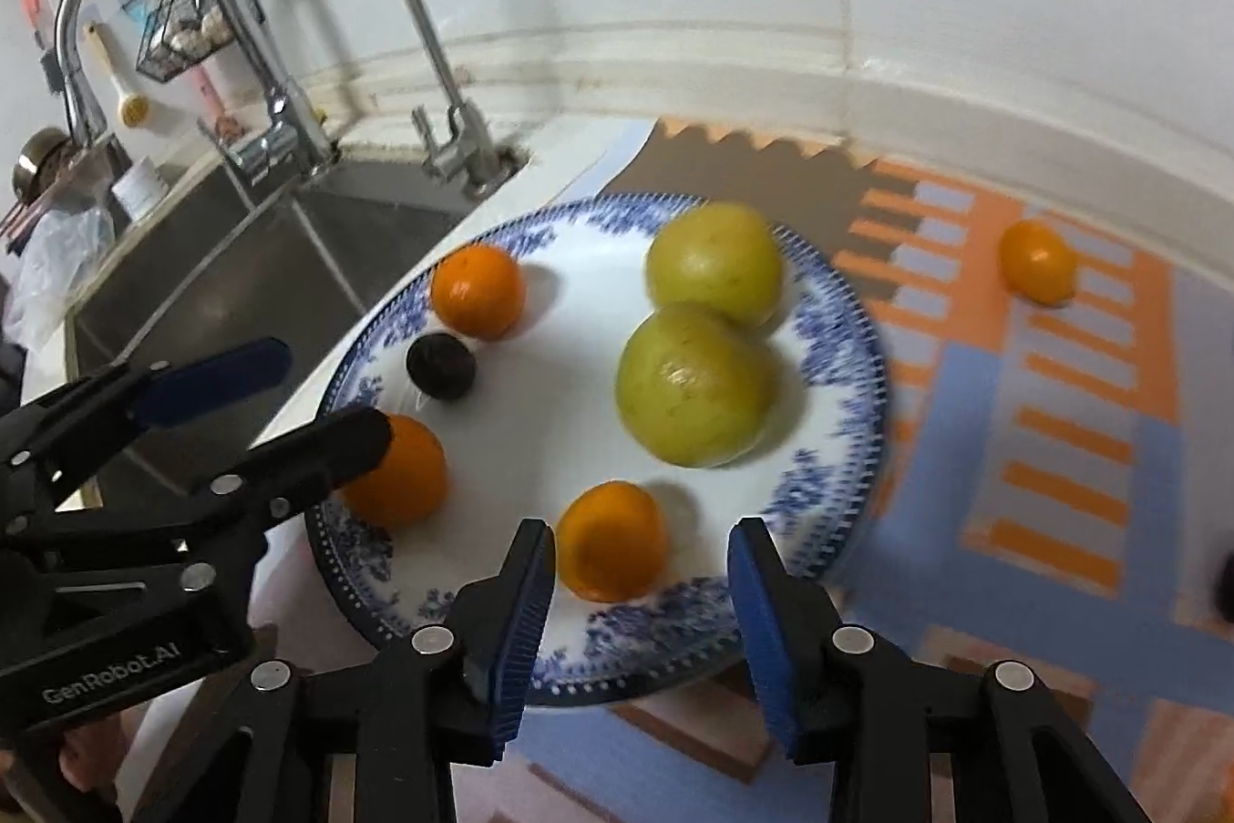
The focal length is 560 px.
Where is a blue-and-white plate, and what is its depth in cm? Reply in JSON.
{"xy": [539, 432], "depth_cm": 19.7}
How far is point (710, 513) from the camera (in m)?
0.16
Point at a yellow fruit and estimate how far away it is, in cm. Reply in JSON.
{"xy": [715, 255], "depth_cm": 17.6}
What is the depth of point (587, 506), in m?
0.15
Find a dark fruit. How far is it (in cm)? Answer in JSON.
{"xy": [437, 362], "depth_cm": 20.1}
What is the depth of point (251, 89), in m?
0.64
